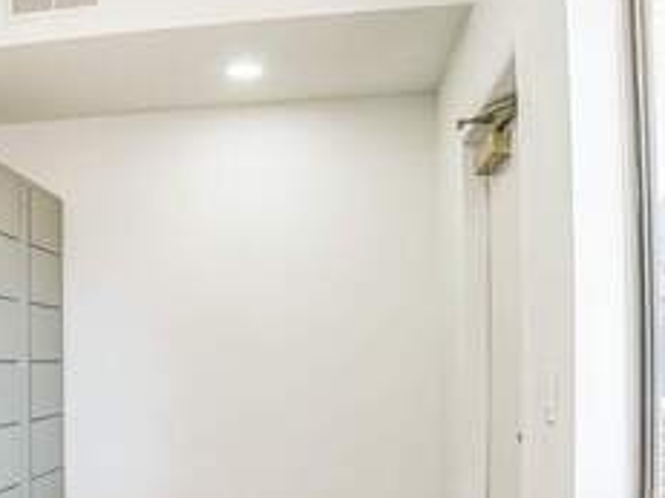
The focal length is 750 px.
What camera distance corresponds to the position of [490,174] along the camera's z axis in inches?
121

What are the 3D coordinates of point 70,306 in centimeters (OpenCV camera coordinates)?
(-141, 30, 382)

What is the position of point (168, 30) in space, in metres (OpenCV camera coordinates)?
(-0.67, -0.86, 3.04)

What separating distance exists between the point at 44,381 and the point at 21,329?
0.39 metres

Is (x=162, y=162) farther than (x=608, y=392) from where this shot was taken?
Yes

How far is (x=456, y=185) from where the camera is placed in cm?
337

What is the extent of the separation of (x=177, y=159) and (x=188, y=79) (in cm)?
52

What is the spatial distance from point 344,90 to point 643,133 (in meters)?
2.22

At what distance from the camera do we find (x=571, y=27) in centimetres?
189

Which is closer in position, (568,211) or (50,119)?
(568,211)

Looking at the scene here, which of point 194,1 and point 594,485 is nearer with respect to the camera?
point 594,485

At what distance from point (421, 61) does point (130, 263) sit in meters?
1.67

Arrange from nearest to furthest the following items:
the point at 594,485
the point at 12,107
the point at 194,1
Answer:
the point at 594,485 → the point at 194,1 → the point at 12,107

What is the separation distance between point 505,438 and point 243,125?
2.05 metres

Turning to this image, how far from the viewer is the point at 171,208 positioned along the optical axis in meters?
3.91

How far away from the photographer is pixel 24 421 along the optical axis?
319 centimetres

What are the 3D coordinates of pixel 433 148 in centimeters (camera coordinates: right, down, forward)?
(43, -46, 398)

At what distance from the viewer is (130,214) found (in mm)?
3902

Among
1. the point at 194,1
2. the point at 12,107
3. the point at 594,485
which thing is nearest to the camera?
the point at 594,485

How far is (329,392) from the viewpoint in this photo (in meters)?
3.81

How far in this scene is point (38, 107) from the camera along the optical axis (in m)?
3.73

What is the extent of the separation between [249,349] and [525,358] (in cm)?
187

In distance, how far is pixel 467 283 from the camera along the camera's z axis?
10.4 ft
